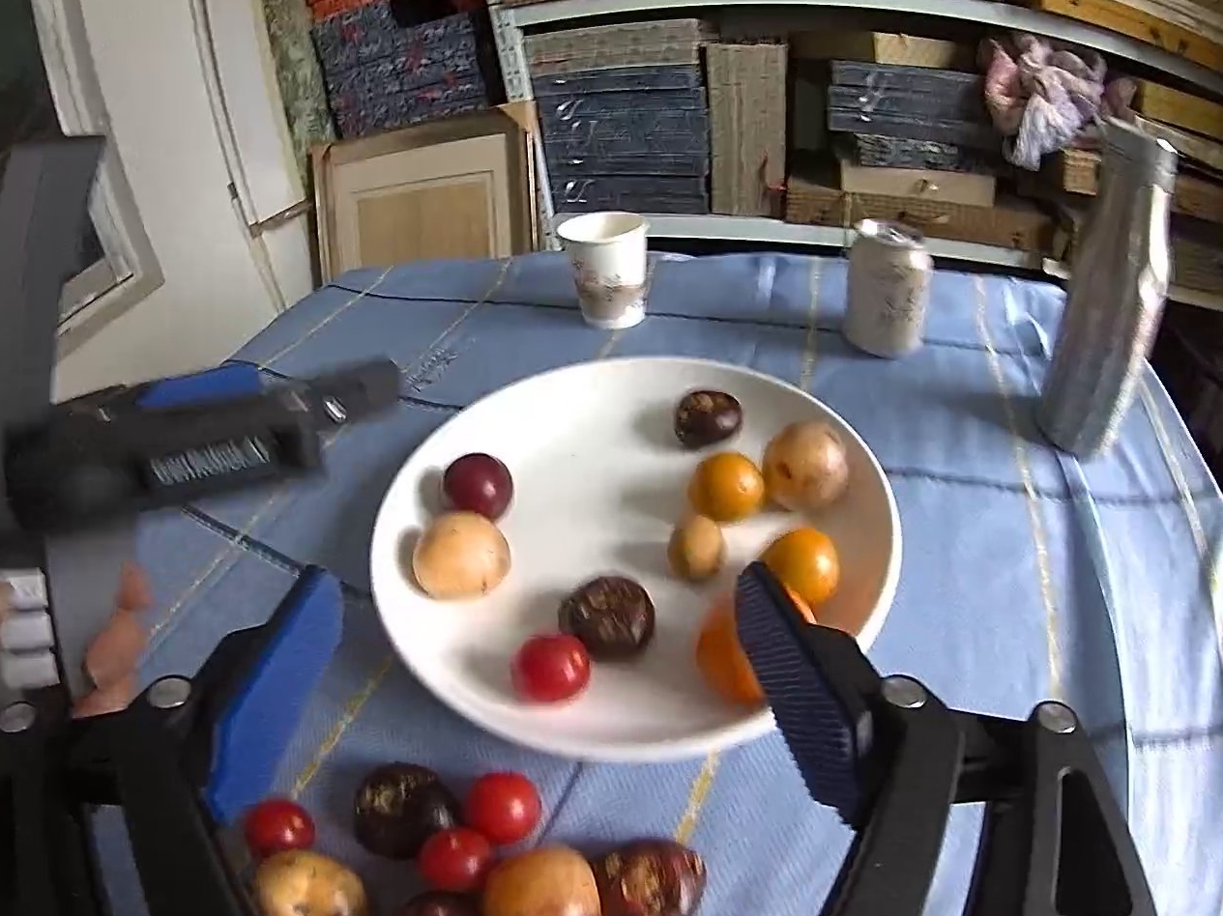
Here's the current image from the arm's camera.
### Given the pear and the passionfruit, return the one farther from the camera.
passionfruit

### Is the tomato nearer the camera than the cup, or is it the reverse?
tomato

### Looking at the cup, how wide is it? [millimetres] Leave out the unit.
63

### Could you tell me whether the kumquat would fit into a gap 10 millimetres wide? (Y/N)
N

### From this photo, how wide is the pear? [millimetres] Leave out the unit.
48

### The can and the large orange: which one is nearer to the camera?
large orange

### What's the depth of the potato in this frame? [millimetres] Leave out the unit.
266

